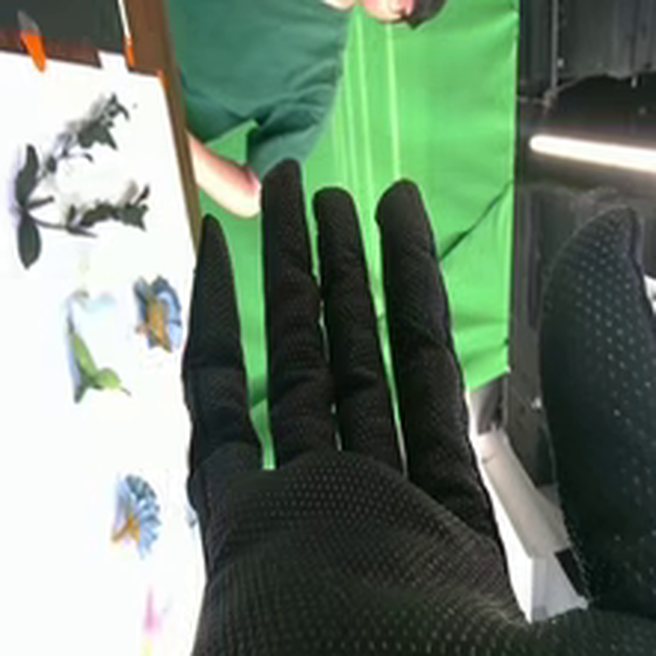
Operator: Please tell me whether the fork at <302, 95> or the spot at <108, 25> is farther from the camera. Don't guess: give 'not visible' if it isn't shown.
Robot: not visible
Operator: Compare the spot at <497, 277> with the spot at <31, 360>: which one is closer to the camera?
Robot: spot at <31, 360>
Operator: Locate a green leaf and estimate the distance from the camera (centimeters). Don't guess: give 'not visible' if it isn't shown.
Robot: <96, 372>, 20.8 centimeters
